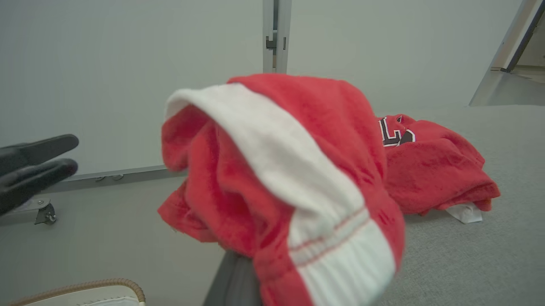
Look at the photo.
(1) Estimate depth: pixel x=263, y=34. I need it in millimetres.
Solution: 617 mm.
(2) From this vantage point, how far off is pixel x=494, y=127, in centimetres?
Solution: 45.4 cm.
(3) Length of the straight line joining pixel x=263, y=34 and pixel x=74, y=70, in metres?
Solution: 0.531 m.
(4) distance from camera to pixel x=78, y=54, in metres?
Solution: 0.527 m.
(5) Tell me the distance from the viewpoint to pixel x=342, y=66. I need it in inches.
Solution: 28.5 in.
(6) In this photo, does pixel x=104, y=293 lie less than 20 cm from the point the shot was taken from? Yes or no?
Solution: No.
